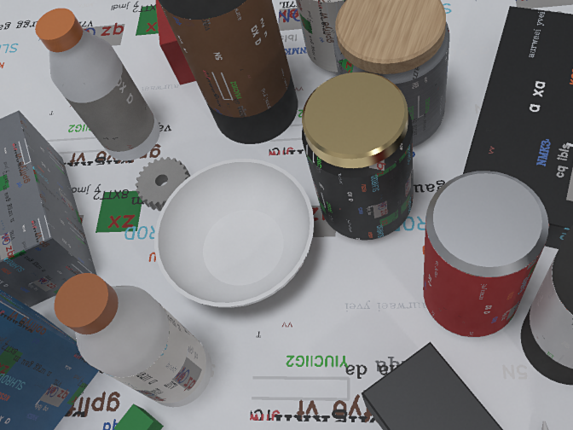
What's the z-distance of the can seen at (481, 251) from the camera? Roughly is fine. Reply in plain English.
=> It's 34 centimeters away.
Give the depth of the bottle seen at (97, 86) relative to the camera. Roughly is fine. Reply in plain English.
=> I'd say 48 centimeters.
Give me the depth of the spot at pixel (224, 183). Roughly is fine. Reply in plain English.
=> The camera is 52 centimeters from the spot at pixel (224, 183).
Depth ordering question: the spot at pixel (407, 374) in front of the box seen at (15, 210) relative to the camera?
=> Yes.
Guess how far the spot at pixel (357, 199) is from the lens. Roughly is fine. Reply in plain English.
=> It's 43 centimeters away.
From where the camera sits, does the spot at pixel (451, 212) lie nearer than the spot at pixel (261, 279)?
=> Yes.
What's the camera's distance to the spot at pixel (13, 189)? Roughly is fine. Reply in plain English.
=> About 48 centimeters.
